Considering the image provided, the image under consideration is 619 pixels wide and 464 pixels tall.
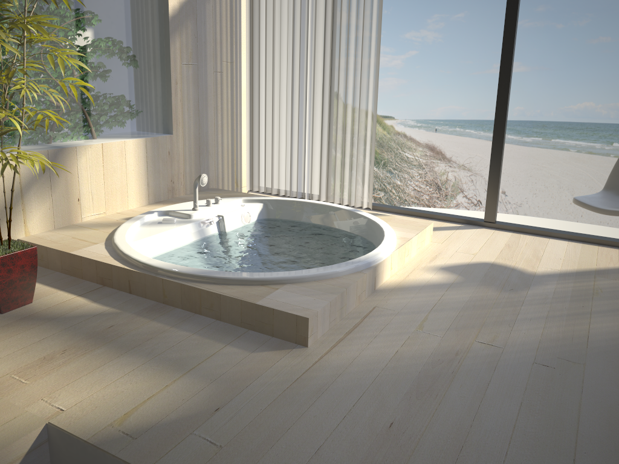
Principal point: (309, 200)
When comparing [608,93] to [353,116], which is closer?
[353,116]

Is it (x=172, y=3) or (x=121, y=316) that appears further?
(x=172, y=3)

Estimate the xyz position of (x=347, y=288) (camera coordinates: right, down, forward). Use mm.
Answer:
(166, 390, 2353)

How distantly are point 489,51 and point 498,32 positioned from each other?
460 mm

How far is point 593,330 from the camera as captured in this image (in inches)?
90.0

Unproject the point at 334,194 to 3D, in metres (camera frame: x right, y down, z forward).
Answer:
(0.20, -0.04, 4.24)

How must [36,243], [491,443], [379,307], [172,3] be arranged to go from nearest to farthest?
1. [491,443]
2. [379,307]
3. [36,243]
4. [172,3]

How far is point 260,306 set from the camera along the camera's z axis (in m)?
2.17

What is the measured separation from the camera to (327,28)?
159 inches

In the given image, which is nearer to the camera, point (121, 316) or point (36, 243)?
point (121, 316)

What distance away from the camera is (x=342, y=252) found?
3.15 meters

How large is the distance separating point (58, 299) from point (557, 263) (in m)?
2.68

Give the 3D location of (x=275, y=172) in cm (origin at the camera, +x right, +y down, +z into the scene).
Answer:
(-29, -23, 451)

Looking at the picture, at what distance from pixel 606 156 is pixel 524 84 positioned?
2.51 m

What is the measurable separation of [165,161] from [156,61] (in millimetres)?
691

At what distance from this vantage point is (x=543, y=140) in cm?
1296

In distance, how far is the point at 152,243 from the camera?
3.02 meters

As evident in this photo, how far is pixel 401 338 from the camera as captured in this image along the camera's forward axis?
85.7 inches

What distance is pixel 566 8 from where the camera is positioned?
481 inches

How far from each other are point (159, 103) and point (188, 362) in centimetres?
229

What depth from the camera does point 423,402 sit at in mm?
1754

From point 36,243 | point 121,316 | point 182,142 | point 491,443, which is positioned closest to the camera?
point 491,443

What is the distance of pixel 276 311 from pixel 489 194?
222 centimetres
